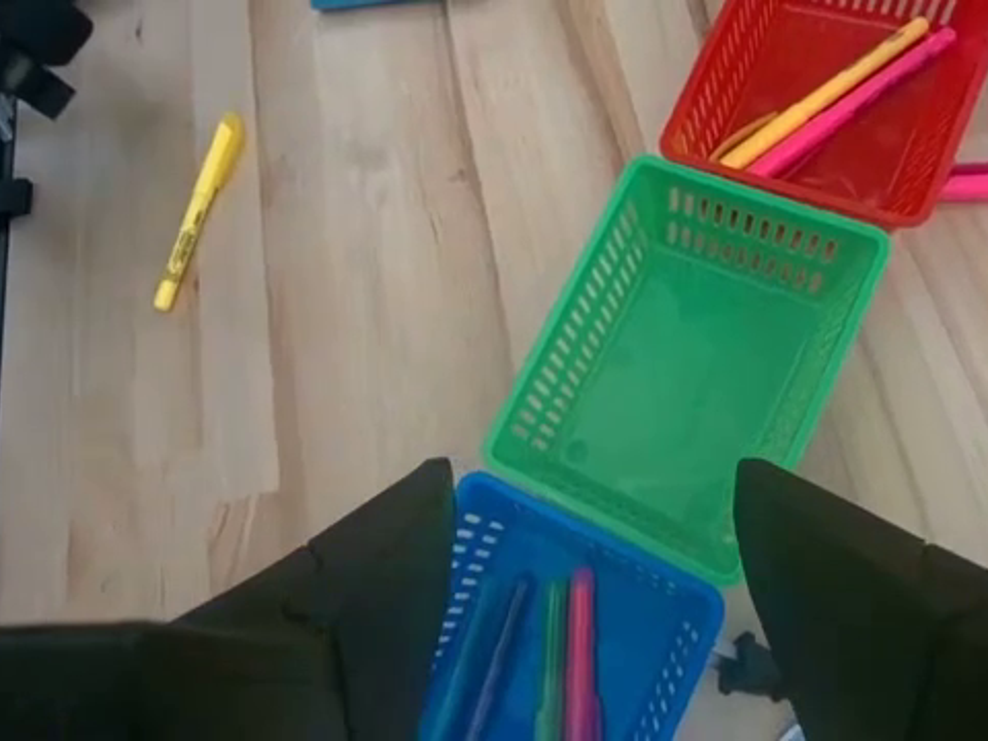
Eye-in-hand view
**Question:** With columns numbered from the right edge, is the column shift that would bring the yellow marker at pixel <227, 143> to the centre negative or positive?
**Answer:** negative

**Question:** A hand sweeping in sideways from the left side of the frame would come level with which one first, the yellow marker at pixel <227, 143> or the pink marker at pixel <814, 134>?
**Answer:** the yellow marker

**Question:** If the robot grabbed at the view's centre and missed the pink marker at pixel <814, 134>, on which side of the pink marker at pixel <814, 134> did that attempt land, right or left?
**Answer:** left

